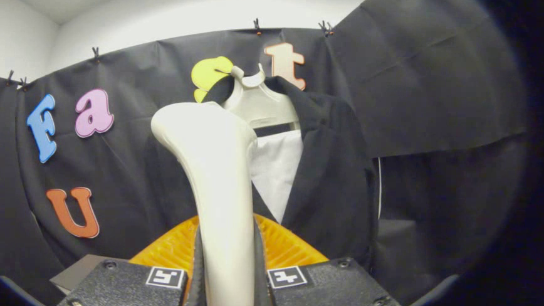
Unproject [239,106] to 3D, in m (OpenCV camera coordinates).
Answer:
(-0.055, -0.091, 0.335)

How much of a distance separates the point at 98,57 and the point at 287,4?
1.12 meters

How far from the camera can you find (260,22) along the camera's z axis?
84.7 centimetres

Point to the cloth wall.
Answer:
(439, 69)

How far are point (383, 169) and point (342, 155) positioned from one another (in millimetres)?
710

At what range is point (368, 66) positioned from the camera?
724 millimetres

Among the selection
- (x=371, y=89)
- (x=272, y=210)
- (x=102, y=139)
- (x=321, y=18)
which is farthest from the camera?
(x=321, y=18)

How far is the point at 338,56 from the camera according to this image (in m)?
0.87

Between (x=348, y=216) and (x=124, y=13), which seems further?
(x=124, y=13)

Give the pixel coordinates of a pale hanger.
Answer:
(260, 101)

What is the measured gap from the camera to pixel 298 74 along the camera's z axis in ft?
3.00

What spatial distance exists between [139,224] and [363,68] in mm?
1220

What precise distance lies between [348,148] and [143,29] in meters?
1.08

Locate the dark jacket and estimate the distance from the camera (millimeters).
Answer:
[332, 170], 329 millimeters

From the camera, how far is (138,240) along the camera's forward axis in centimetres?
64.1

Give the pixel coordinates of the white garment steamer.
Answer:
(219,189)

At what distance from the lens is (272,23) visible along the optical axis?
2.842 ft

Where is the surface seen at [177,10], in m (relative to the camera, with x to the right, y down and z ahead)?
(-0.462, -0.869, 0.722)

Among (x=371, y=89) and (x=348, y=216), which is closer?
(x=348, y=216)

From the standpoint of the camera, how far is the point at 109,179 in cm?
61.4

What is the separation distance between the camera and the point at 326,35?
0.90 metres
